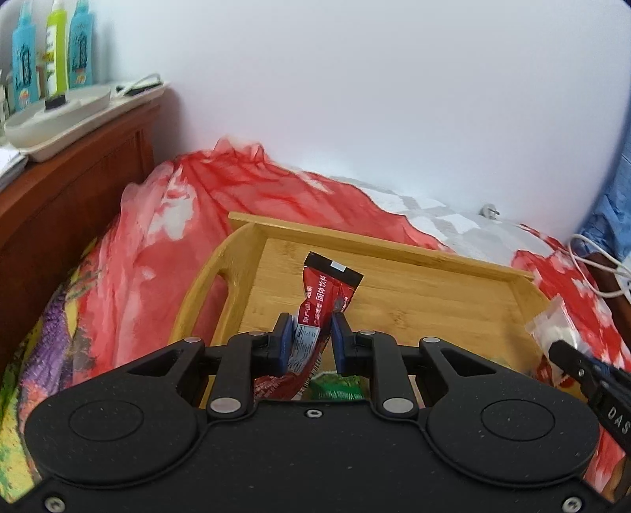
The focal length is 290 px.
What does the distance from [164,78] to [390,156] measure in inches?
17.11

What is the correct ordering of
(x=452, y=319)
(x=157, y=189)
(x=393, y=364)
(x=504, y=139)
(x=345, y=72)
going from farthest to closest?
(x=504, y=139)
(x=345, y=72)
(x=157, y=189)
(x=452, y=319)
(x=393, y=364)

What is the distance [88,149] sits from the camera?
0.25 meters

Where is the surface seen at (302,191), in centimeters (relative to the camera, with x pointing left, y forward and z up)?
(1.6, 40.2, 7.9)

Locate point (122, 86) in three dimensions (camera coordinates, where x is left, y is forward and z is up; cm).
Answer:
(33.1, 37.1, 28.1)

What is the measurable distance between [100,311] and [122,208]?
0.532 ft

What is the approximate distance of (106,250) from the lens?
0.908ft

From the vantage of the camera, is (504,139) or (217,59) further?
(504,139)

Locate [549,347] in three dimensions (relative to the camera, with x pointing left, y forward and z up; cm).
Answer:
(-19.5, 17.6, -8.2)

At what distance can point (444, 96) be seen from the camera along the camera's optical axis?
0.41 meters

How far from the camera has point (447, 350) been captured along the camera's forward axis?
0.283 ft

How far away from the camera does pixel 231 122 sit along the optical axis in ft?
1.54

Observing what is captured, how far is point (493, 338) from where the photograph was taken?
0.802 ft

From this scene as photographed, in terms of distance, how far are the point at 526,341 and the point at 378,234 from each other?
0.22 m

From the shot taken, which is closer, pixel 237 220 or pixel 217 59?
pixel 237 220

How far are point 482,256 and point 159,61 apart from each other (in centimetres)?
62.4

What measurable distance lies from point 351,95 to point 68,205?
436mm

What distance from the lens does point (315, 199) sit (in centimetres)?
39.3

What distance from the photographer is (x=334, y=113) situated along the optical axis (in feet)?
1.48

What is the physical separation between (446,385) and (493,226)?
20.86 inches

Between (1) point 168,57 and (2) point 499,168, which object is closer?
(1) point 168,57

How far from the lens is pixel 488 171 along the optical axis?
48.6 centimetres

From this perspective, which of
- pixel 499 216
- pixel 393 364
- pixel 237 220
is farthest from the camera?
pixel 499 216
